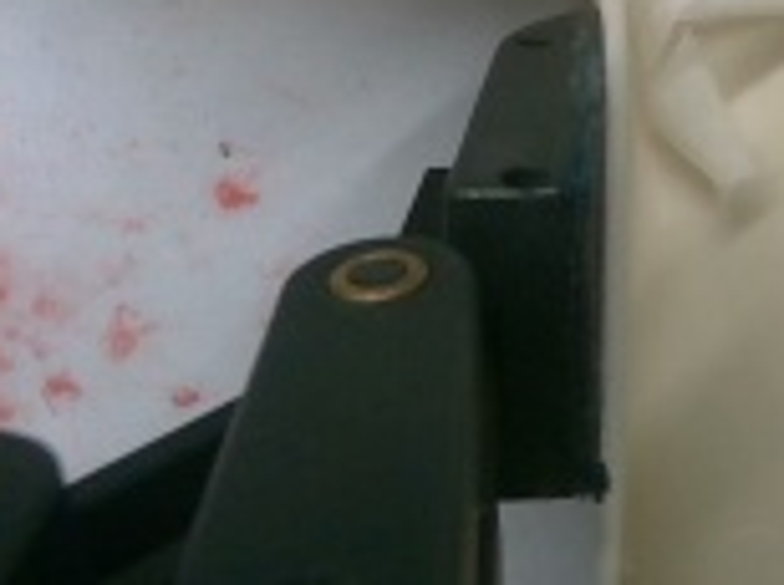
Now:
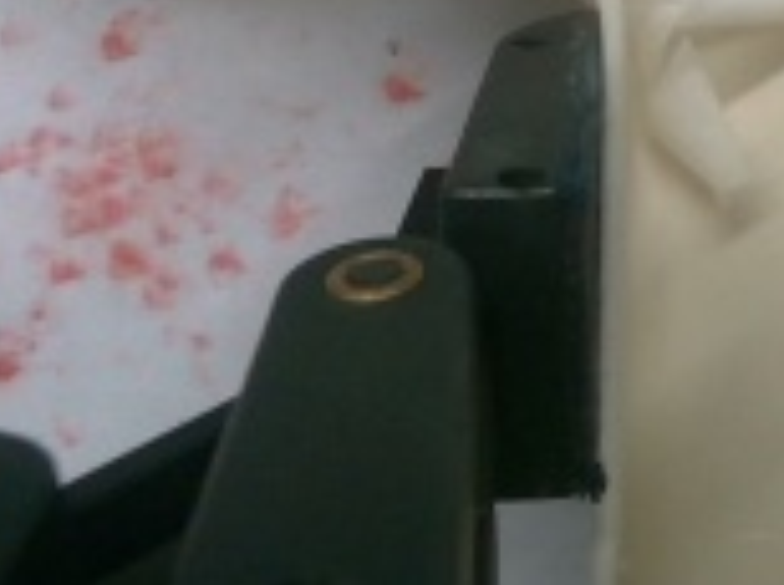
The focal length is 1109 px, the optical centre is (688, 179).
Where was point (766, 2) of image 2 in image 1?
moved
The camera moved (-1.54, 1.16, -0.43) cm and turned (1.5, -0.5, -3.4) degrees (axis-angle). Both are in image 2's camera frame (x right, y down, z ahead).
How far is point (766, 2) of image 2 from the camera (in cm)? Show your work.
In image 1: it moved, so can't triangulate
Depth by eye: about 9.5 cm
